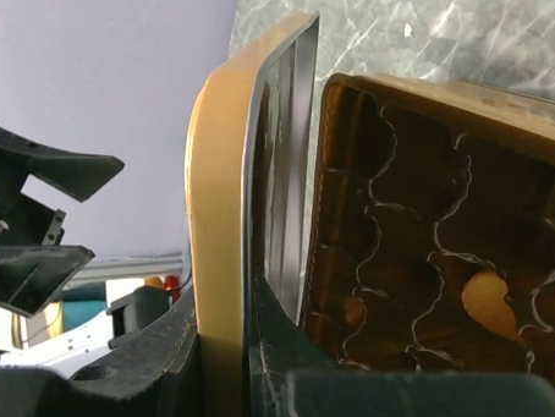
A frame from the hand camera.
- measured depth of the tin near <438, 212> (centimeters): 19.6
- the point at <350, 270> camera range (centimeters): 25.4
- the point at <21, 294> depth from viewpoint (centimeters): 34.8
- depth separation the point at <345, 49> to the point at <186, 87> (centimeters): 37.6
